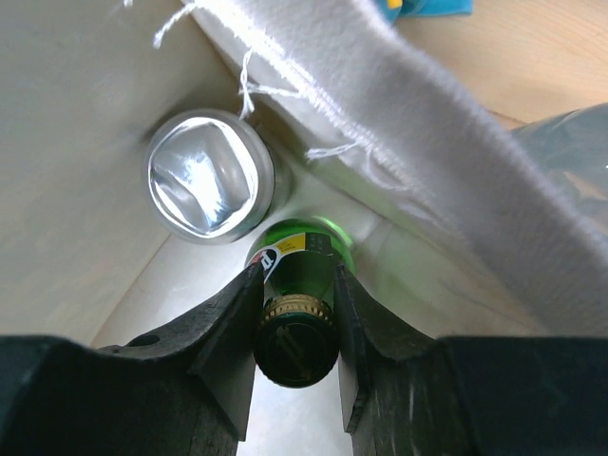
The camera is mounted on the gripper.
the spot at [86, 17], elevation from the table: 8 inches
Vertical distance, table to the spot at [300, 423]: 1 inch
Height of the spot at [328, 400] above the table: 1 inch
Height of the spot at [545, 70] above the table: 0 inches
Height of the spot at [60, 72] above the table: 8 inches
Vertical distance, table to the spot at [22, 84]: 8 inches
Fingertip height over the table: 6 inches
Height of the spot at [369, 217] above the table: 0 inches
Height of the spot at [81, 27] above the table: 8 inches
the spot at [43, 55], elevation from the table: 8 inches
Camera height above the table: 12 inches
